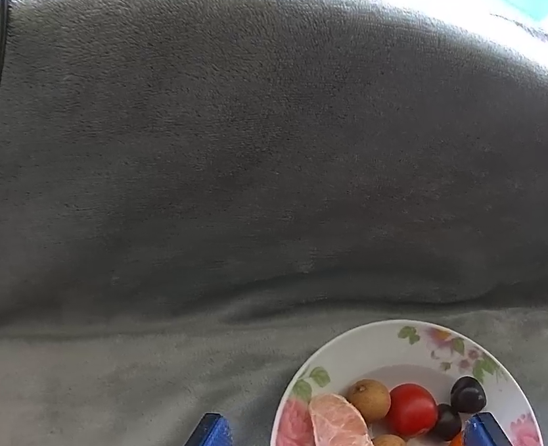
The image puts the grey plush blanket at (107, 402) at a depth of 20.1 cm.
Of point (365, 256) and point (155, 386), the one sitting further away is point (365, 256).
The floral plate at (478, 356) sits 22.7 cm from the camera.
Given point (295, 229) and point (374, 100), the farther one from the lens is point (295, 229).
Between point (147, 100) and point (97, 283), the one closer to the camera is point (147, 100).
The estimated depth of point (122, 127) from the camera is 16.4 cm.
